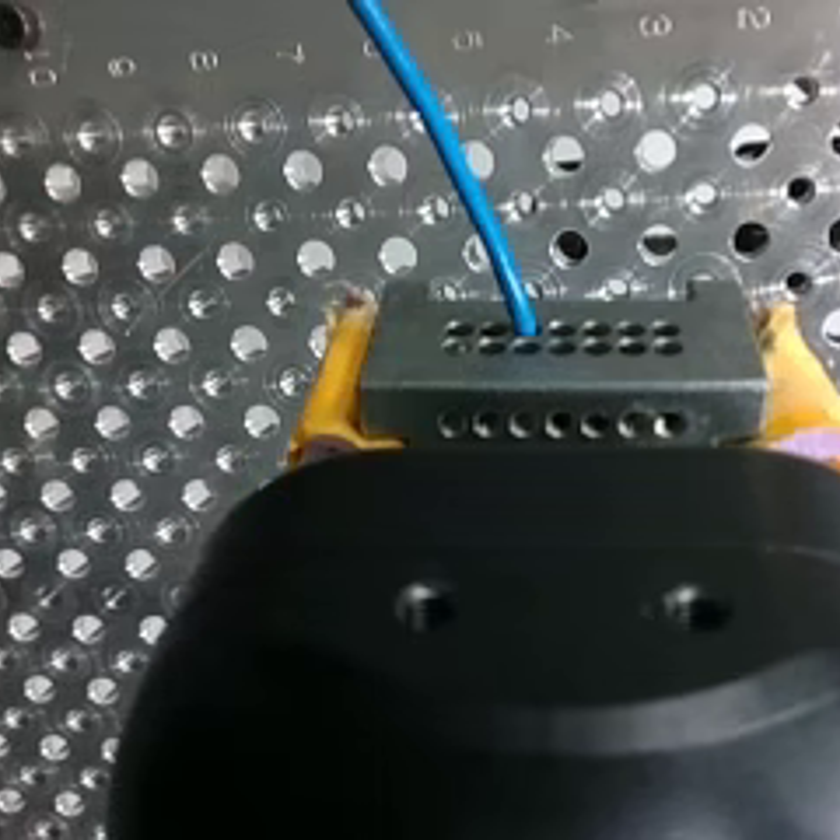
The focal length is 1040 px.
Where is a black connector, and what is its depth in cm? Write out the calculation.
Position in the image: (568, 358)
Opposite edges: (365, 362), (761, 362)
Apparent size = 761 - 365 = 396 px
Real size ≈ 4.7 cm
Depth = focal length * real size / apparent size = 1040 * 4.7 / 396 = 12.3 cm
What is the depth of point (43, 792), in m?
0.316
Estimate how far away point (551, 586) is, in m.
0.078
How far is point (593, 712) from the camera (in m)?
0.068
